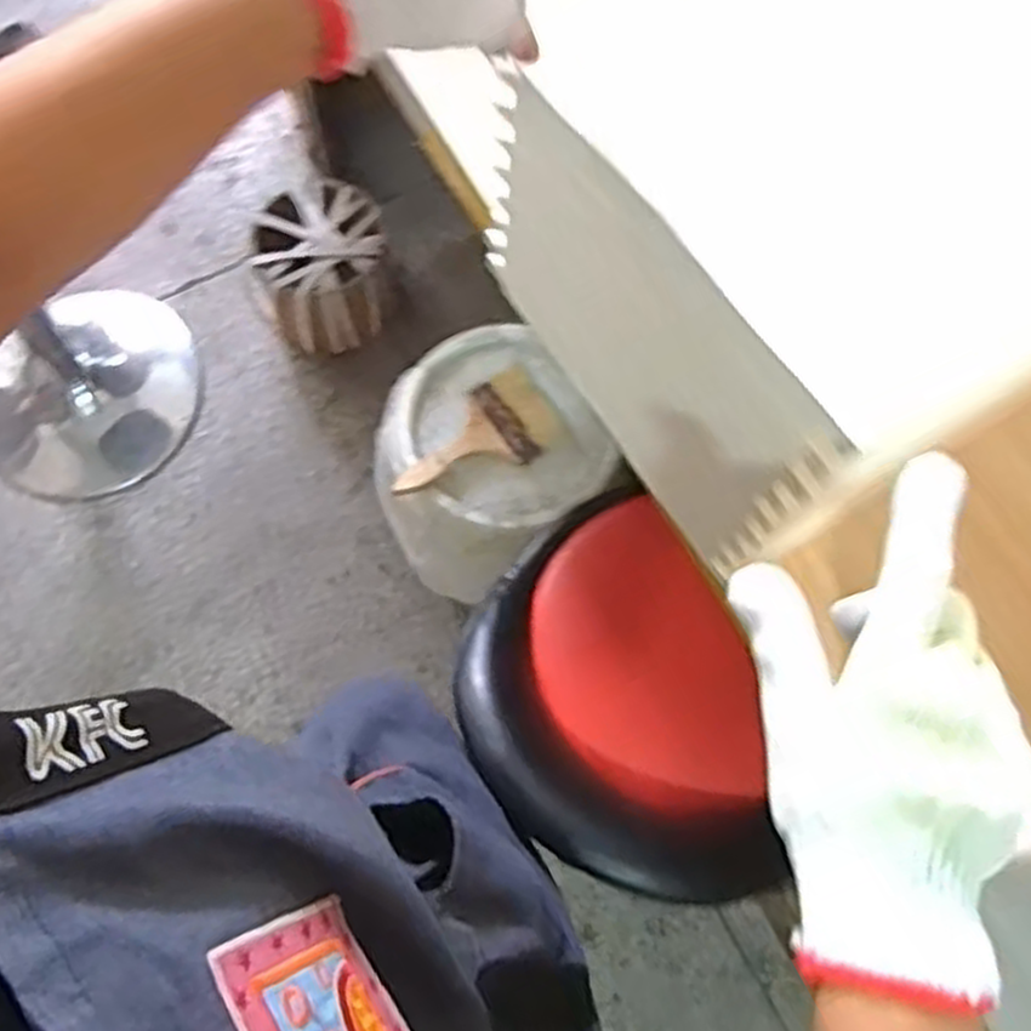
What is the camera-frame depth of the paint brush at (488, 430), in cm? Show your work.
Edges: (393, 495), (547, 397)
Actual span across the line of sight ≈ 19.8 cm
Apparent span = √((547 - 393)² + (495 - 397)²) = 183 px
Focal length ≈ 960 px
Distance = focal length · actual span / apparent span = 960 · 19.8 / 183 = 103.9 cm
